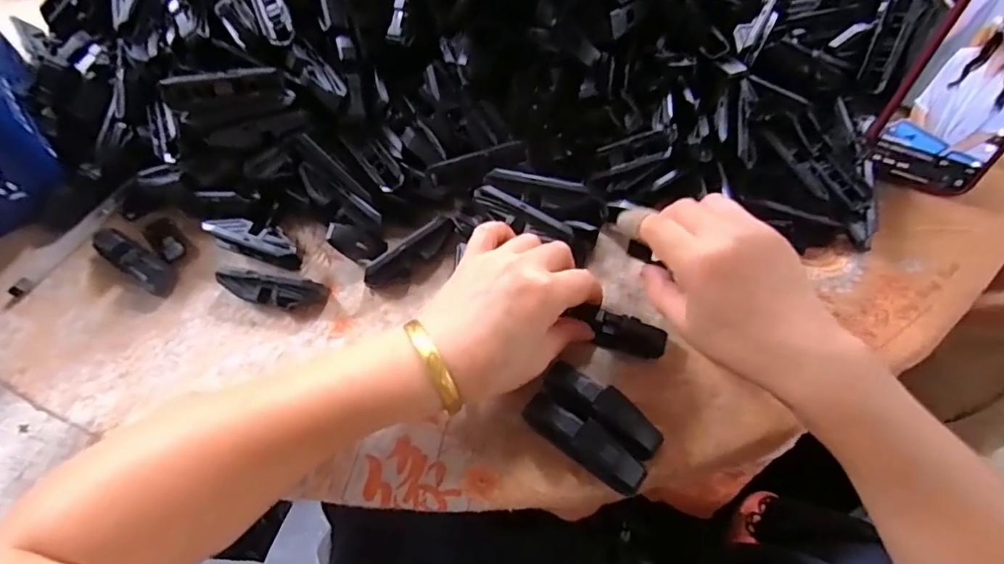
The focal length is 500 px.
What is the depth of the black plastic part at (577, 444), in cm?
27.8
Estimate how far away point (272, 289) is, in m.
0.32
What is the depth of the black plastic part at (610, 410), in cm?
28.6
